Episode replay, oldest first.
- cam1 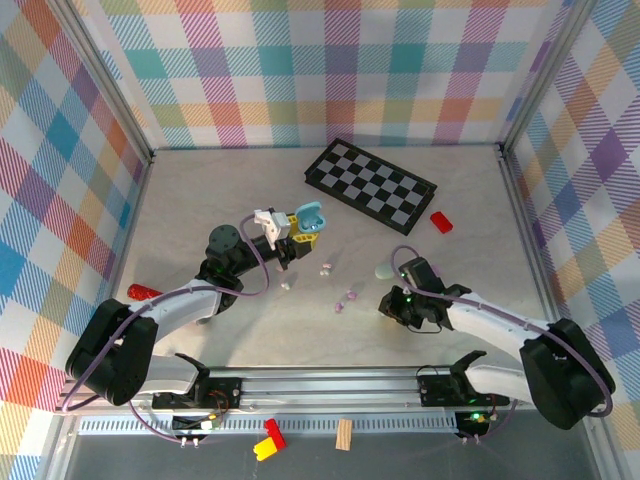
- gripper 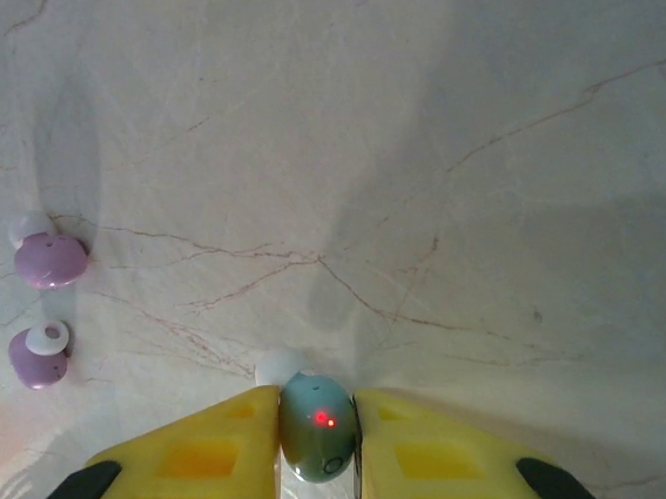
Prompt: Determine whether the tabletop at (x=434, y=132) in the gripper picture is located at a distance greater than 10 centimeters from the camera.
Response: No

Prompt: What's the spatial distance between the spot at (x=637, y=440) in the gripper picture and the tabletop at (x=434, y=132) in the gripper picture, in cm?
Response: 5.8 centimeters

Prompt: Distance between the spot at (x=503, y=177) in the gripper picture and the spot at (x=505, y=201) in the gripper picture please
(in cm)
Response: 0.4 centimeters

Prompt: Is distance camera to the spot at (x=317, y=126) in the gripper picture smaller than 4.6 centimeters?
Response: No

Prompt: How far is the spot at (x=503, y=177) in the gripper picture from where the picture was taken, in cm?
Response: 7.0 centimeters

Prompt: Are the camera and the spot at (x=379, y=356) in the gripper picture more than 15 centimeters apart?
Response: No

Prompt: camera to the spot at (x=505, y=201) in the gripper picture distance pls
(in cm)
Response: 7.1 centimeters

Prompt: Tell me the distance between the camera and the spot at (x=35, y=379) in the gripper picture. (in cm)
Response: 14.9 centimeters

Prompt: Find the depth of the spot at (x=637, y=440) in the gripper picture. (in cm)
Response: 7.5 centimeters

